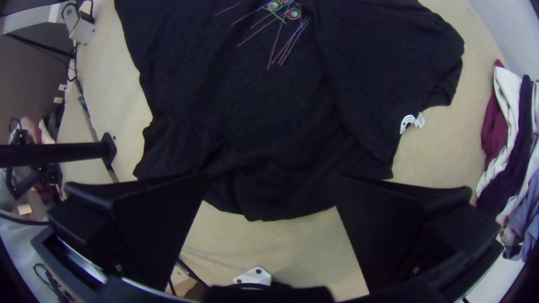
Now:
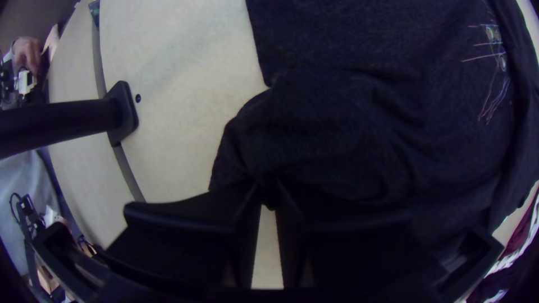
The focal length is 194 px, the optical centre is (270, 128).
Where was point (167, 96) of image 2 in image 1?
[124, 130]
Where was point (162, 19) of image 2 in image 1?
[116, 100]
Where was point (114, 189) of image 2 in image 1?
hidden
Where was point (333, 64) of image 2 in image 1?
[164, 92]
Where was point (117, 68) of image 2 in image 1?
[102, 127]
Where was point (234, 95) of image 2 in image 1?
[143, 119]
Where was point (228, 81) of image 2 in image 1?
[140, 115]
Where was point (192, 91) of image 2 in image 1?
[131, 124]
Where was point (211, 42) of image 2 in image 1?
[132, 103]
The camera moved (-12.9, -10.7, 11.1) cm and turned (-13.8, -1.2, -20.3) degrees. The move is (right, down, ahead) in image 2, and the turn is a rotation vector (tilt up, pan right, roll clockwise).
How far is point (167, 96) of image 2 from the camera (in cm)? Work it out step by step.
In image 1: (124, 130)
Lens distortion: too large to triangulate
Estimated depth: about 11.2 cm
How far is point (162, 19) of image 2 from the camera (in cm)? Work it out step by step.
In image 1: (116, 100)
Lens distortion: too large to triangulate
Estimated depth: about 10.4 cm
